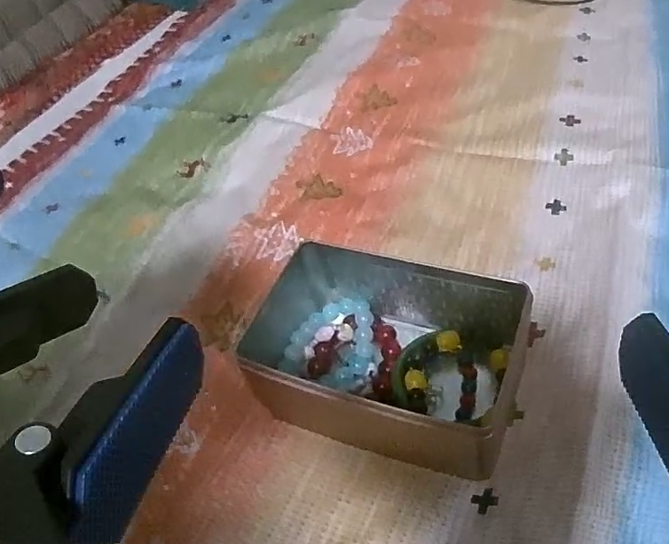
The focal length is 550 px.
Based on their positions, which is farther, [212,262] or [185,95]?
[185,95]

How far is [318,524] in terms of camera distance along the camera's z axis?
0.276 meters

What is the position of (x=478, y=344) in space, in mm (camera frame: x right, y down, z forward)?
(87, 46, 327)

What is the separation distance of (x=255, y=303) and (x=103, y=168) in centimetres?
27.7

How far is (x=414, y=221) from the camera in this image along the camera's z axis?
0.411 metres

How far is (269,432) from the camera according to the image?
321 mm

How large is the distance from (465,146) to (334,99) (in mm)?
150

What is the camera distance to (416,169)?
1.465ft

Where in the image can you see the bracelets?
(395, 362)

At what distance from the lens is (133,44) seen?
0.726 metres

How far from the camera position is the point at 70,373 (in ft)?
1.205

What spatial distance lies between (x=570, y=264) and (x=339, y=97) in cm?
29.2

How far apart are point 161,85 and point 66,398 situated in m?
0.422

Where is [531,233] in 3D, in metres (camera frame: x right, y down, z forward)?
(0.143, -0.026, 0.380)

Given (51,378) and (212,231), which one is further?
(212,231)

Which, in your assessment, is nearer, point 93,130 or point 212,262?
point 212,262

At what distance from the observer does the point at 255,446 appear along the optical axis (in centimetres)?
31.6

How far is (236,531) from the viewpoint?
0.915 ft
